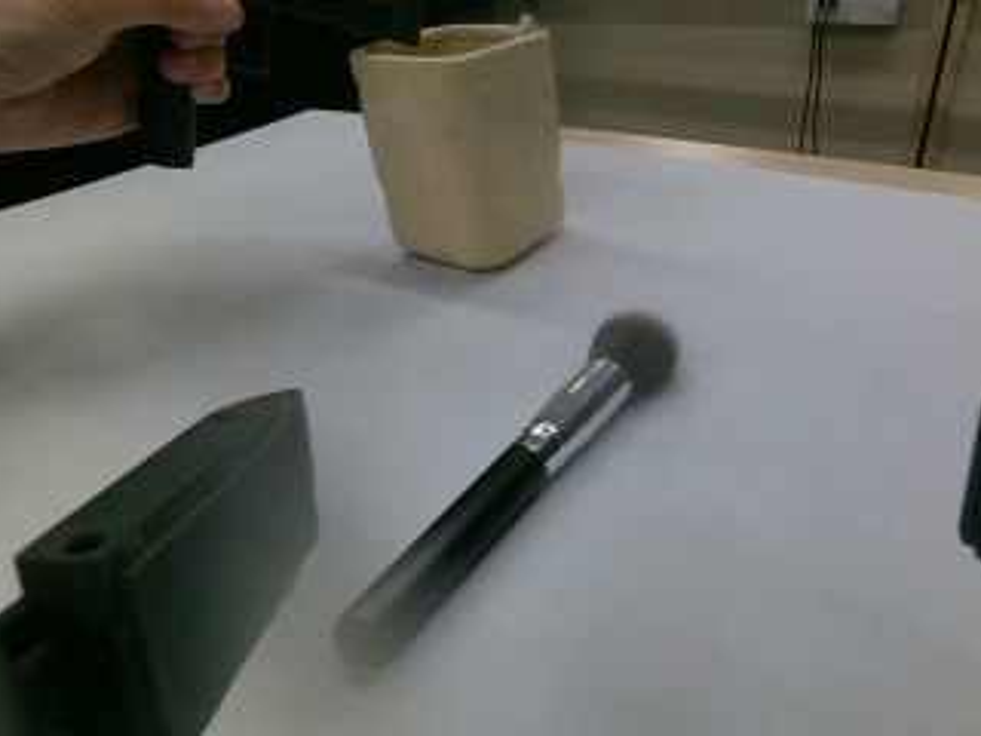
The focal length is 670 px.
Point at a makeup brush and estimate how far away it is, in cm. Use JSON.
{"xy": [626, 369], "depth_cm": 25.3}
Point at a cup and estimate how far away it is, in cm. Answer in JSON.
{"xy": [455, 93], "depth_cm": 29.9}
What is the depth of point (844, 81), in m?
1.382
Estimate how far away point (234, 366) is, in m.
0.303
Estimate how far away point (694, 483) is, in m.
0.222
